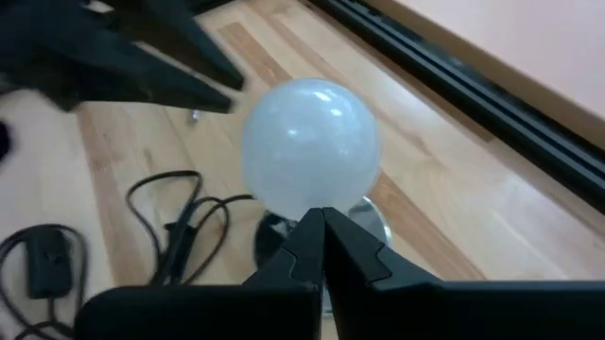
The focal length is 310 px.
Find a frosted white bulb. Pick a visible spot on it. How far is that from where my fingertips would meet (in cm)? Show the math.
Where the fingertips would meet: pixel (331, 221), depth: about 10.9 cm
Frosted white bulb: pixel (312, 138), depth: about 10.9 cm
Ahead = object depth - fingertip depth = 10.9 - 10.9 = 0.0 cm
Right of the fingertips: about -0.7 cm
Down from the fingertips: about -2.9 cm
Distance = sqrt(ahead^2 + right^2 + down^2) = sqrt(0.0^2 + (-0.7)^2 + (-2.9)^2) = 3.0 cm
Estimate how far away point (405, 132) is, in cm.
28.7
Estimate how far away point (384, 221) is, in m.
0.238
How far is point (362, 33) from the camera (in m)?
0.370
